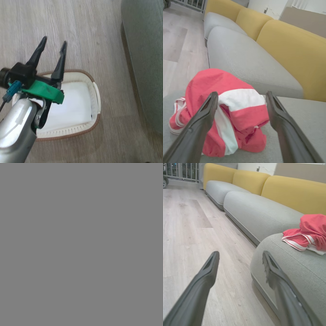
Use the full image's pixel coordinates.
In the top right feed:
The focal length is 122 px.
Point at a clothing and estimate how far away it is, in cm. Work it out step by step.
Pixel: (231, 85)
Edge pixels: (185, 91), (265, 145)
Span in pixels = sqrt((265 - 185)^2 + (145 - 91)^2) = 97 px
True span ≈ 20.3 cm
Distance = focal length * true span / span in pixels = 122 * 20.3 / 97 = 25.5 cm
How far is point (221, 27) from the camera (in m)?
1.391
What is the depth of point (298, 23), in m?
1.438
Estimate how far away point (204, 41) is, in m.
1.877
